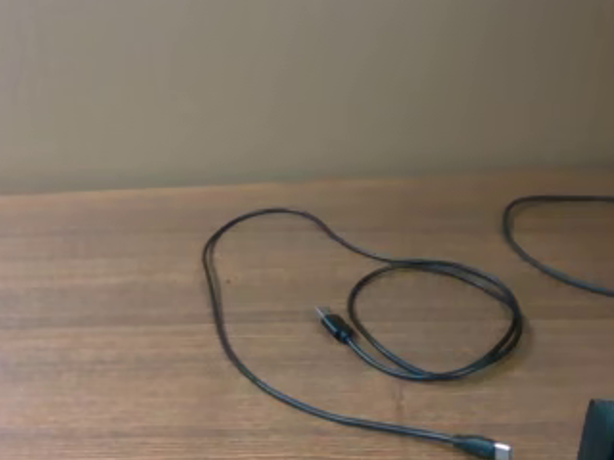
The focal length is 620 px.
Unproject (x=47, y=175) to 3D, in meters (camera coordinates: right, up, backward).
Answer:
(-0.269, 0.057, -0.634)

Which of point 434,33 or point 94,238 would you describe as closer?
point 94,238

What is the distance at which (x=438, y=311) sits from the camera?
1.404ft

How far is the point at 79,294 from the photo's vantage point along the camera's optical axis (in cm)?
46.3

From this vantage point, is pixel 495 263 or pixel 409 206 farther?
pixel 409 206

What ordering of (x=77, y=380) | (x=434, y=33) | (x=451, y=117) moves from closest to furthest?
(x=77, y=380)
(x=434, y=33)
(x=451, y=117)

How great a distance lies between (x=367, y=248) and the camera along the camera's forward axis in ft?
1.660

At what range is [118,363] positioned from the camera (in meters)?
0.394

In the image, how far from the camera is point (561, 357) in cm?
38.4

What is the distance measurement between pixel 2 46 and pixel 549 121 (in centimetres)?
53.5

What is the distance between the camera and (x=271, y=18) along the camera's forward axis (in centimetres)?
56.6

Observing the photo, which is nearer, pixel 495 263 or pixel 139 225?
pixel 495 263

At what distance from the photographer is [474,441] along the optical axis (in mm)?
319

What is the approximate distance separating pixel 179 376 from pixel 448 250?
235mm

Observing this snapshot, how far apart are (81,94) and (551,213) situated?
450mm

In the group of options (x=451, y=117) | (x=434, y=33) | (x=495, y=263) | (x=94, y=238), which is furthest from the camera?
(x=451, y=117)

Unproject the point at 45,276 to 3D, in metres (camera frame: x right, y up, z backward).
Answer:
(-0.206, -0.037, -0.487)

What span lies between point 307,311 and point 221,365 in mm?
75

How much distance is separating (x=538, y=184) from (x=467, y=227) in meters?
0.116

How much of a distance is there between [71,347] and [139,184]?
0.265 m

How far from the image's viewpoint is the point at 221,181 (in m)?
0.642

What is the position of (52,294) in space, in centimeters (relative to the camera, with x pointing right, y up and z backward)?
(-19.1, -4.8, -46.4)

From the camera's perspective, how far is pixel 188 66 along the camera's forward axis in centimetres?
58.6
